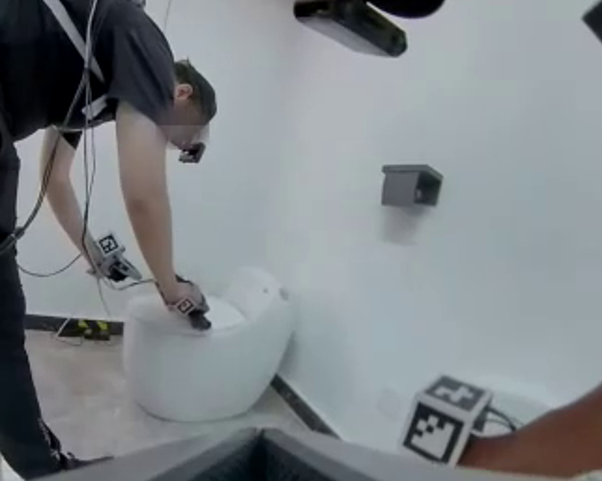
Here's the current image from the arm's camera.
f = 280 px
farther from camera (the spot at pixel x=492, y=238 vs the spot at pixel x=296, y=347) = spot at pixel x=296, y=347
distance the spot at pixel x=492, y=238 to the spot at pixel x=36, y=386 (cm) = 173.0
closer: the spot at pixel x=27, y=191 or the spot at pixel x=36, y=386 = spot at pixel x=36, y=386
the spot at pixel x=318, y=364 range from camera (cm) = 118.7
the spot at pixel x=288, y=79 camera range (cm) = 184.8
